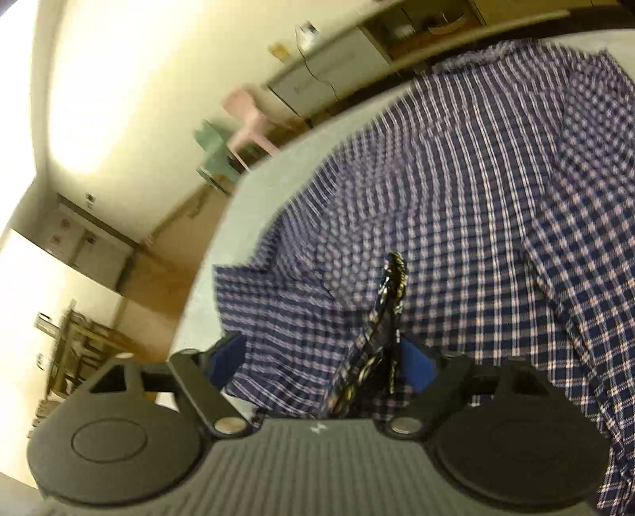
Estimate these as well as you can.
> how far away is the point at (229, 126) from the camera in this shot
206.8 cm
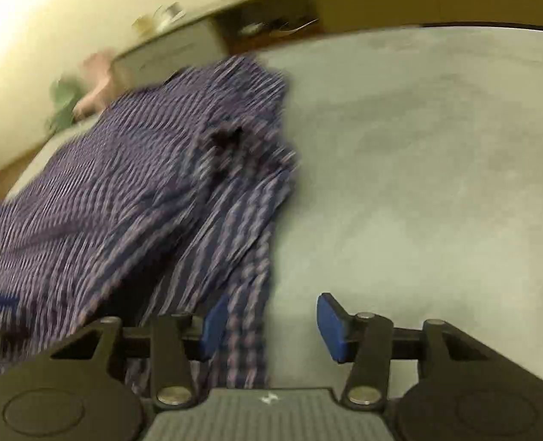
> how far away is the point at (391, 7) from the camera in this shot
106.7 cm
